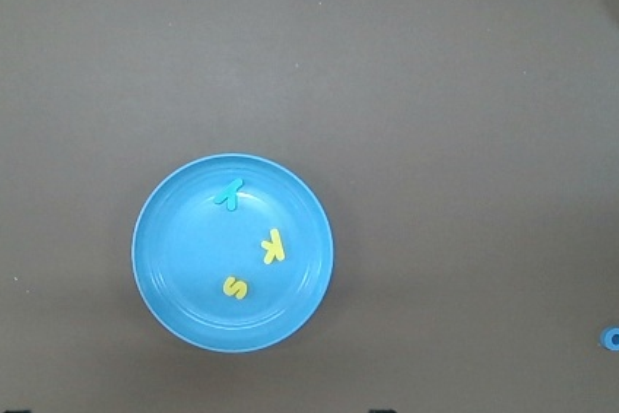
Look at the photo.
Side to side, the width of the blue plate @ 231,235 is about 19.6 cm.
